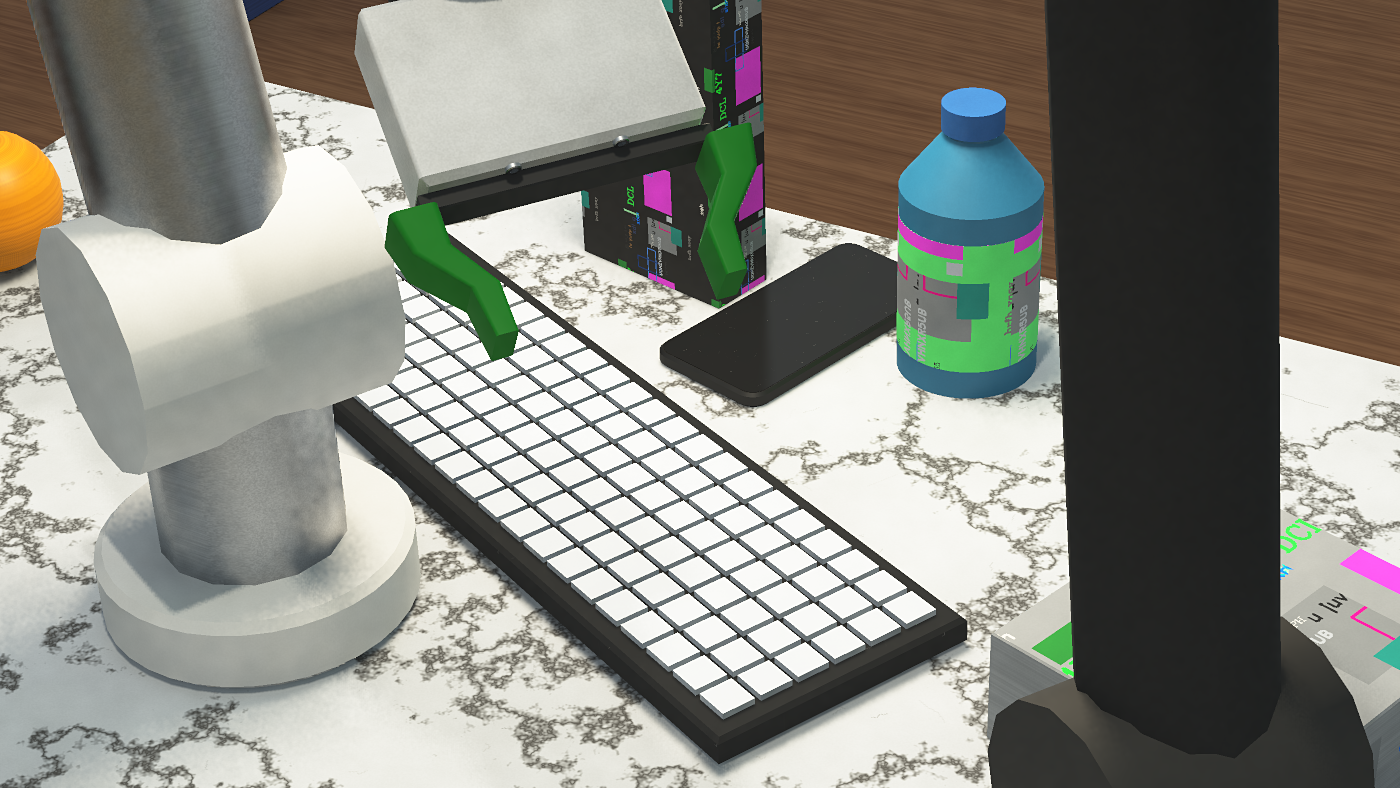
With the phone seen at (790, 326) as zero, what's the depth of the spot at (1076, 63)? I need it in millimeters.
-596 millimeters.
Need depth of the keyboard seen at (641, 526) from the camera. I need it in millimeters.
1167 millimeters.
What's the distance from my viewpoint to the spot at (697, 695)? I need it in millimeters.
1073 millimeters.
